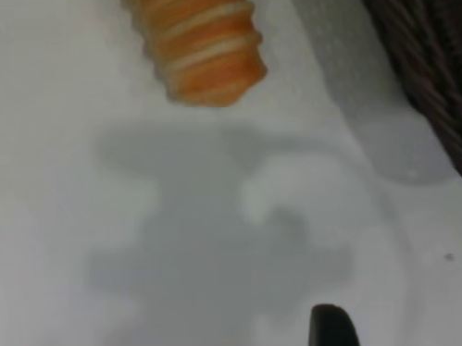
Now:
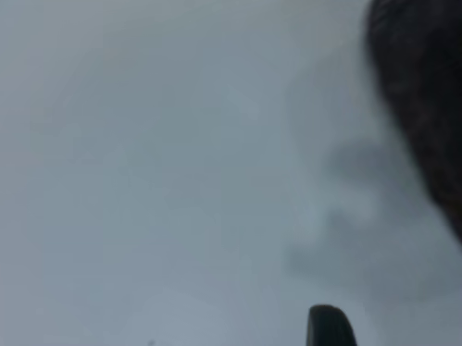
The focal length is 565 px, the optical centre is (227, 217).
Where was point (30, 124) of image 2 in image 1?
out of view
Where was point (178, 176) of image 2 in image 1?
[4, 54]
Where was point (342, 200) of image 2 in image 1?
[250, 104]
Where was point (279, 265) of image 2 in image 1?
[160, 193]
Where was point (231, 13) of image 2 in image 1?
out of view
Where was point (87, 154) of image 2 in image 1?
out of view
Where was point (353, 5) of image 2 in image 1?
out of view
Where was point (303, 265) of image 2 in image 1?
[194, 194]
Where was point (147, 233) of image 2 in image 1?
out of view
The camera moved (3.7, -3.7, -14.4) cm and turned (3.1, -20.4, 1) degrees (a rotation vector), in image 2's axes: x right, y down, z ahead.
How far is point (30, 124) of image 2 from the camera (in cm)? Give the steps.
In image 1: out of view, so can't triangulate
Depth ≈ 53.6 cm
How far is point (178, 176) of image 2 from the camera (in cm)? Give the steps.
In image 1: (4, 54)
Lens distortion: small
With the camera's turn undone = (4, 54) rotated by (-3.1, 20.4, -1) degrees = (215, 99)
Shift in y = 99 − 176 = -77 px
Pixels from centre = 99 − 217 = -118 px
Depth = (focal length × move down − pixels from centre × move ahead) / shift = (565 × (-3.7) − (-118) × (-14.4)) / (-77) = (-2090.5 − 1699.2) / (-77) = -3789.7 / (-77) = 49.2 cm
